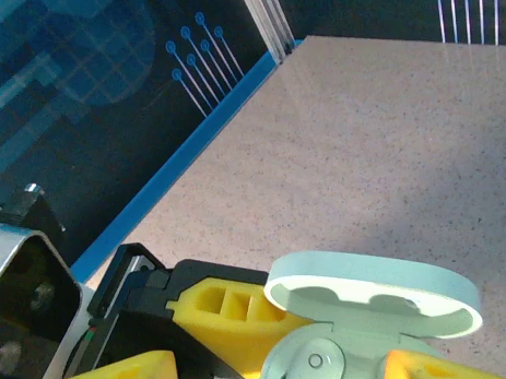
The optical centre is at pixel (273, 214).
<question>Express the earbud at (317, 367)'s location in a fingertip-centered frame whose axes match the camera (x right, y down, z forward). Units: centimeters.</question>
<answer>[1.2, 1.1, 3.3]</answer>
